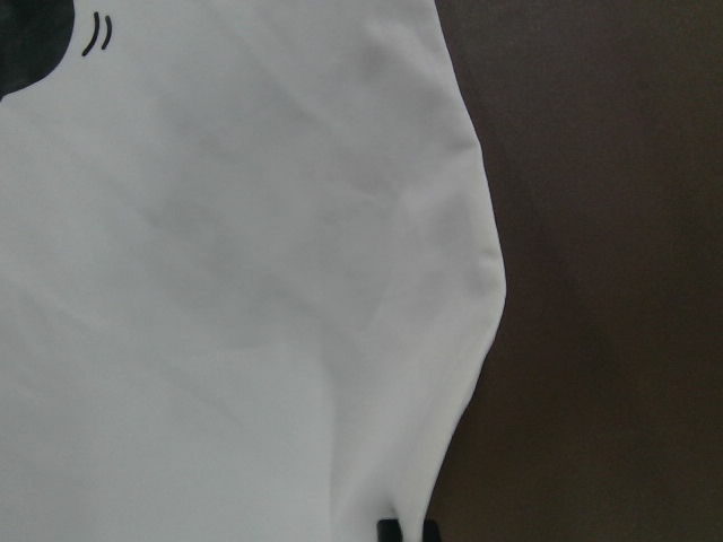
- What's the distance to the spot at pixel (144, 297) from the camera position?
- 23.3 centimeters
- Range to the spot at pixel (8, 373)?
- 24.1 centimeters
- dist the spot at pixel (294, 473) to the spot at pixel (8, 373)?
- 14.2 centimeters
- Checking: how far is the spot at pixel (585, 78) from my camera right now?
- 21.3 centimeters
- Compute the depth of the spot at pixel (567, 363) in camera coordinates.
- 20.7 centimeters
